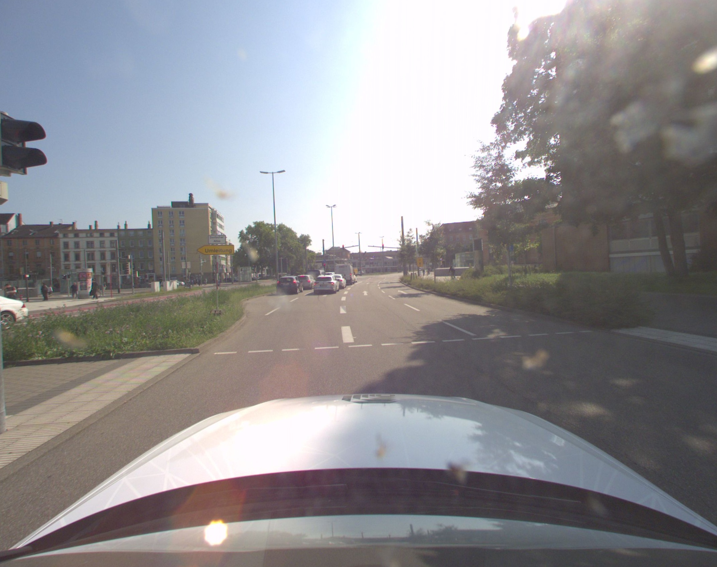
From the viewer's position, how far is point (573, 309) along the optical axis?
893 centimetres

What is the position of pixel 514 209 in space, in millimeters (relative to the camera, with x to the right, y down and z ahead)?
(6465, -3018, 13217)

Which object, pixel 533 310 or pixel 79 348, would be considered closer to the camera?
pixel 79 348

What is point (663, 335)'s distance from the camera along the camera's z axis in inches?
264

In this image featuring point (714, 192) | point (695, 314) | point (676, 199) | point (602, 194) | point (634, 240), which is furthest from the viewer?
point (634, 240)

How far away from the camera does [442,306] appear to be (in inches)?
542

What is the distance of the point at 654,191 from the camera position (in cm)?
1174

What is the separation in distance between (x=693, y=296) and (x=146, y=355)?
53.3ft

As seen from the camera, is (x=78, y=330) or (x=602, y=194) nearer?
(x=78, y=330)

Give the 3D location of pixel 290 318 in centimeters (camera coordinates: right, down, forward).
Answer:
(-238, 120, 1142)

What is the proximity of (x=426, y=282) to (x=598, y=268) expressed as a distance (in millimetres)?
15711

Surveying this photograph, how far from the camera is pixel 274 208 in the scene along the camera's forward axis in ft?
110

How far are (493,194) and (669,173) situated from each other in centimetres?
619

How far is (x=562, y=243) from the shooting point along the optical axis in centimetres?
3102

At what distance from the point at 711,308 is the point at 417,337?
8.49 m

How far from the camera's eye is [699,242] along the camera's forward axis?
21.9 m

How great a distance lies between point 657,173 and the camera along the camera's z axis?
38.5ft

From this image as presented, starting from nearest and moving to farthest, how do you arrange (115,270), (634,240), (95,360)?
(95,360) < (634,240) < (115,270)

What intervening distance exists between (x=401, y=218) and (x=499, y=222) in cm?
4393

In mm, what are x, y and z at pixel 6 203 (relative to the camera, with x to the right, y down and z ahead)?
(-3662, -829, 3412)

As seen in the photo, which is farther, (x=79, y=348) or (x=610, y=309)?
(x=610, y=309)

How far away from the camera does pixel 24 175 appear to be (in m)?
3.47

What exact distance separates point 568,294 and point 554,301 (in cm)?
45
